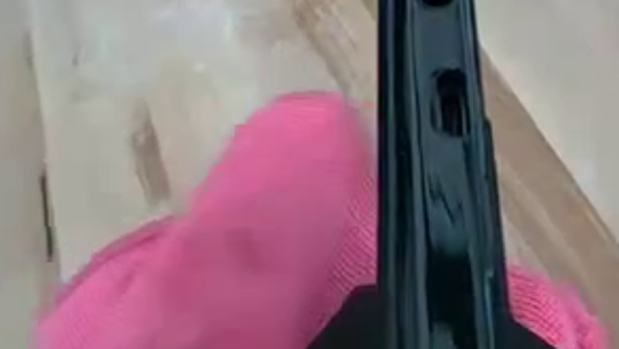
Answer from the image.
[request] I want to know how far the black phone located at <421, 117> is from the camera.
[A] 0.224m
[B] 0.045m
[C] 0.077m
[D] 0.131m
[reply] [C]
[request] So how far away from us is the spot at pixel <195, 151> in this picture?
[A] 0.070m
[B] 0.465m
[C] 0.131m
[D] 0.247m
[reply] [D]
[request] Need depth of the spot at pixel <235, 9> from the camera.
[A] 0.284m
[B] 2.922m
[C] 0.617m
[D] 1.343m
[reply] [A]
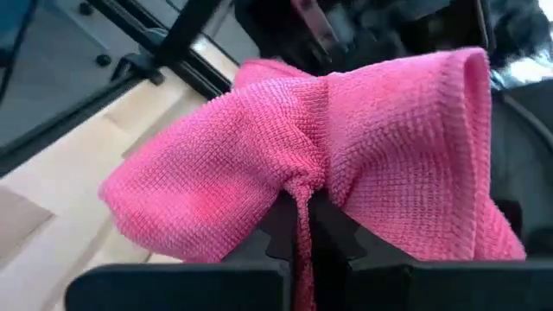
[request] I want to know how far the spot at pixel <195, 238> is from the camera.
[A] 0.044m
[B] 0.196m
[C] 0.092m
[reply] [C]
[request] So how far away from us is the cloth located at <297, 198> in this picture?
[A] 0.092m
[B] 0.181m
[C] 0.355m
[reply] [A]
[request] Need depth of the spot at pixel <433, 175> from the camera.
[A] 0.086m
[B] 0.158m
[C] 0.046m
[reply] [A]
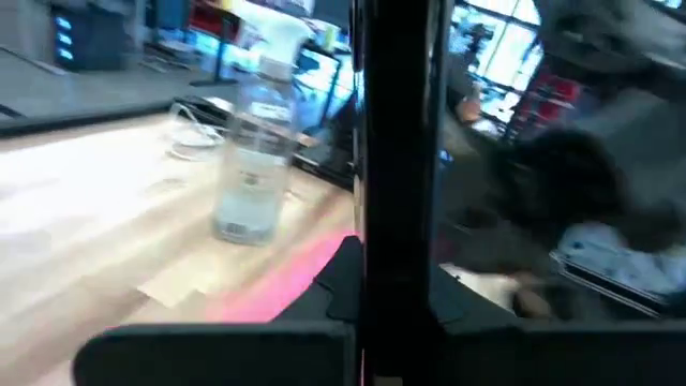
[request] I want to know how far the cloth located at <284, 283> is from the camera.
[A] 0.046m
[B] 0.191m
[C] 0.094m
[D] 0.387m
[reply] [D]
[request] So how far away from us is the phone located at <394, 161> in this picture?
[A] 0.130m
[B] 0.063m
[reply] [B]
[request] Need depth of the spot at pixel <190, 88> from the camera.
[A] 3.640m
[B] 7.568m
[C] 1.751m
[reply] [A]
